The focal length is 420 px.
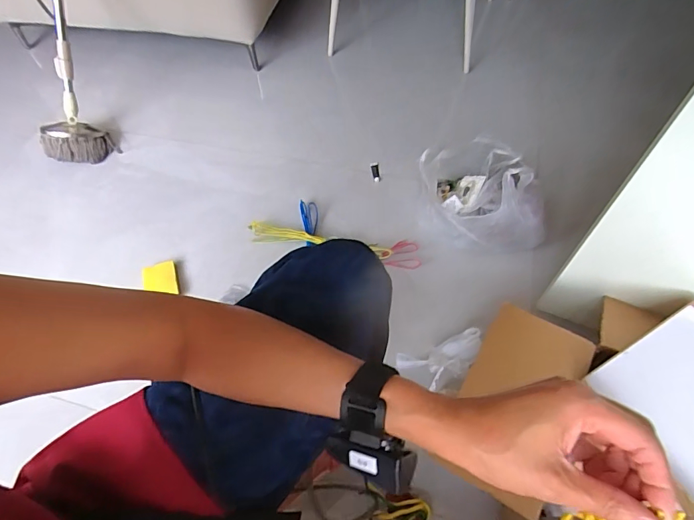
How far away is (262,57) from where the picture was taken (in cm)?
140.3

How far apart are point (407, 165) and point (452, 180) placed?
0.481 ft

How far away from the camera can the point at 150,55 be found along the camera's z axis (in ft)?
4.62

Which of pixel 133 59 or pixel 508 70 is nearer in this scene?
pixel 133 59

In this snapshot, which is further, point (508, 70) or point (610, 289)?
point (508, 70)

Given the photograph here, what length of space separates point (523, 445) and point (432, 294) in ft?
2.34

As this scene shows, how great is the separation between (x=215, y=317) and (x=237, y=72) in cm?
122.8

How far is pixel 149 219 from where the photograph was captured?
1.13m

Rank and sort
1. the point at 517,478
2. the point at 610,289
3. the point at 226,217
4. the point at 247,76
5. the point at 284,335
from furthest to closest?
1. the point at 247,76
2. the point at 226,217
3. the point at 610,289
4. the point at 284,335
5. the point at 517,478

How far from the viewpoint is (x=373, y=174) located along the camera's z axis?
113.4 centimetres

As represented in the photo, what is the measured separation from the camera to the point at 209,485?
39.8cm

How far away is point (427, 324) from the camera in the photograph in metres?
0.95

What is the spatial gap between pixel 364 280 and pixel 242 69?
120.1 centimetres

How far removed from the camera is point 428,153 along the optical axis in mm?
866

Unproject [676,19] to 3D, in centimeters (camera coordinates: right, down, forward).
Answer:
(125.7, -91.7, 161.7)

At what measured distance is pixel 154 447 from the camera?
1.292 ft

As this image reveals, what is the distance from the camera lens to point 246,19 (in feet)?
4.13

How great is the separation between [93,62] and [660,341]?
1.77m

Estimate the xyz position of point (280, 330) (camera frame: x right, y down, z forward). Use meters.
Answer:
(-0.057, 0.061, 0.364)

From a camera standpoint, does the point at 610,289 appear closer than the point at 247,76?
Yes

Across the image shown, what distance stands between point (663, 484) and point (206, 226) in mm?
1041

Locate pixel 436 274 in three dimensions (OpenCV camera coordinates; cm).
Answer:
(20.9, 3.4, 98.8)

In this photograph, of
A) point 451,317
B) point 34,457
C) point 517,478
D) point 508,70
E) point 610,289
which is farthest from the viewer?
point 508,70
